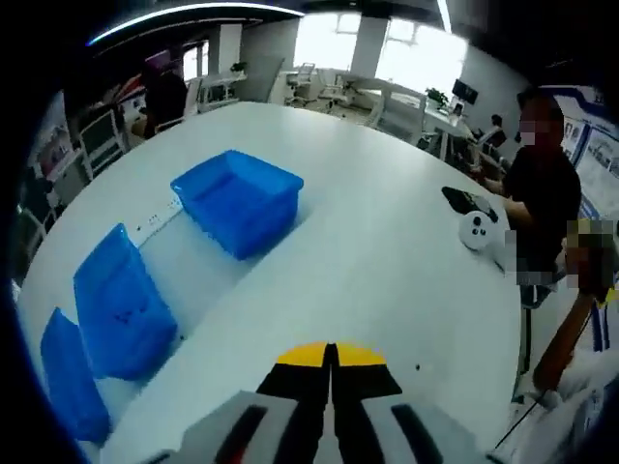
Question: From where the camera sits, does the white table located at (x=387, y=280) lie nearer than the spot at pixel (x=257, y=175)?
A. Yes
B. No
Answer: A

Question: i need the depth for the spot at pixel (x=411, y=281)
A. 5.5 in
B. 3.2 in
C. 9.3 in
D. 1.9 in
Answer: C

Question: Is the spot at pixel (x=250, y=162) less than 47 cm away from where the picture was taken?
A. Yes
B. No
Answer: A

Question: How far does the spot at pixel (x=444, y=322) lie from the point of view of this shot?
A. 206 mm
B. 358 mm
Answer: A

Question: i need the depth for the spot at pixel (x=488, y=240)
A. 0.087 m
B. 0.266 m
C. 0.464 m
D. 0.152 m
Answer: B

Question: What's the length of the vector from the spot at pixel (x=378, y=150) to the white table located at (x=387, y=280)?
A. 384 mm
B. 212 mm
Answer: A

